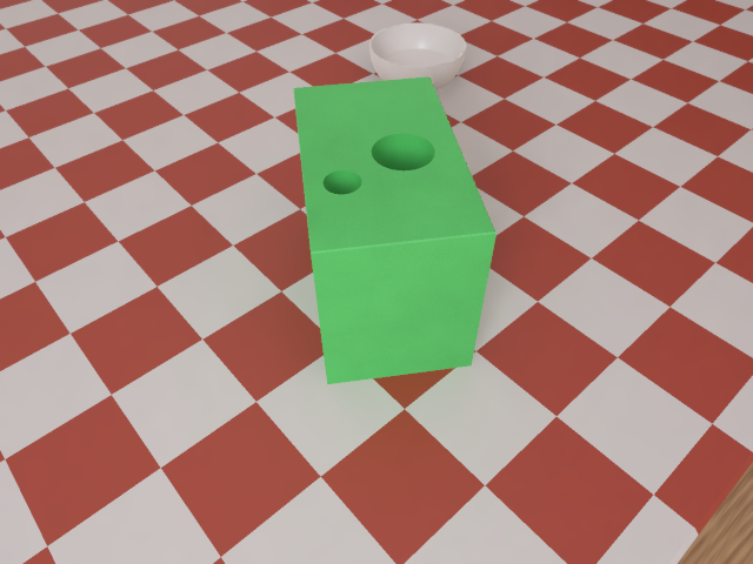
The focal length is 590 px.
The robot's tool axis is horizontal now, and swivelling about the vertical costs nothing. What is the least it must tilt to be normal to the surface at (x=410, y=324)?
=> Around 0°.
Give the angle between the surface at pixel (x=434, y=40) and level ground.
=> Around 74°.
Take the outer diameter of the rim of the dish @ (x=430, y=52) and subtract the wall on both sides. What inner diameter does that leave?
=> Around 6.4 centimeters.
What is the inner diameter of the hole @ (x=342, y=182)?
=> Around 1.4 centimeters.
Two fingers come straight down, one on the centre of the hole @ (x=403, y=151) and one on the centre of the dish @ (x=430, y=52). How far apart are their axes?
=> Around 20.5 centimeters.
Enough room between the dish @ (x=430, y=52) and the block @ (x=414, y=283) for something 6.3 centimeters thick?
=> Yes.
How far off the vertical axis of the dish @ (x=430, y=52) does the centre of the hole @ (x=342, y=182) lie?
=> Around 22.6 centimeters.
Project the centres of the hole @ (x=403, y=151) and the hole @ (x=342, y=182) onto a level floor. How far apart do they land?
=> Around 2.9 centimeters.
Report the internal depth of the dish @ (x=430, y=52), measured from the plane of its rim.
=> Around 1.7 centimeters.
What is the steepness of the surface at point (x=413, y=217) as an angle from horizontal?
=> Around 0°.
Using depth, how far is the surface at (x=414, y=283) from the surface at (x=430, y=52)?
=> Around 28.1 centimeters.
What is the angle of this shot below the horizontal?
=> Around 47°.
